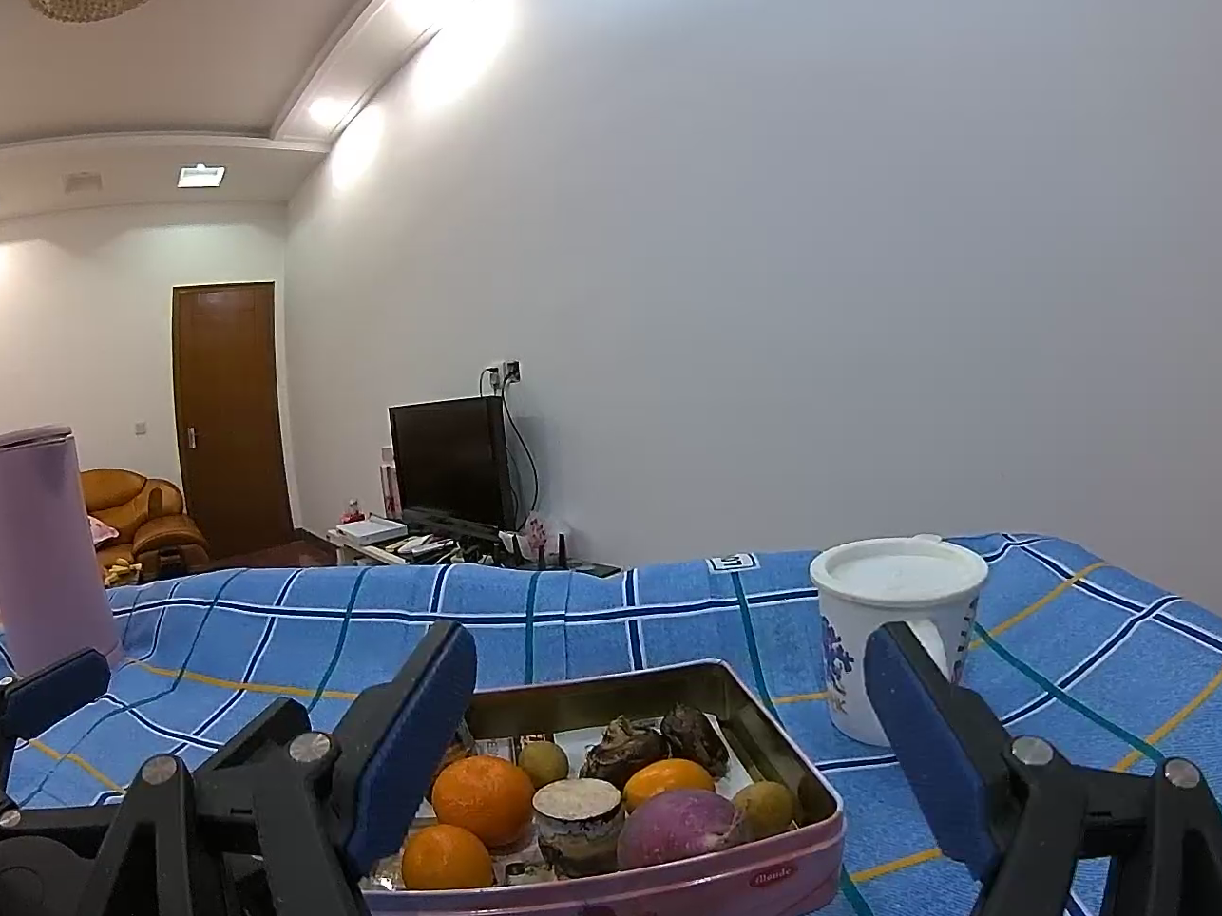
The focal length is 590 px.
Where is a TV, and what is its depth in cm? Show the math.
Pixel: (451, 444)
Edge pixels: (445, 401), (459, 524)
Size in the image = √((459 − 445)² + (524 − 401)²) = 124 px
Actual size ≈ 44.7 cm
Distance = focal length × actual size ÷ size in the image = 590 × 44.7 ÷ 124 = 212.7 cm
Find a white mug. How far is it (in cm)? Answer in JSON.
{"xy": [932, 568], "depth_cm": 30.3}
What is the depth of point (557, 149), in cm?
169.2
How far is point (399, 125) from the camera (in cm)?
236.6
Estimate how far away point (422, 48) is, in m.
2.220
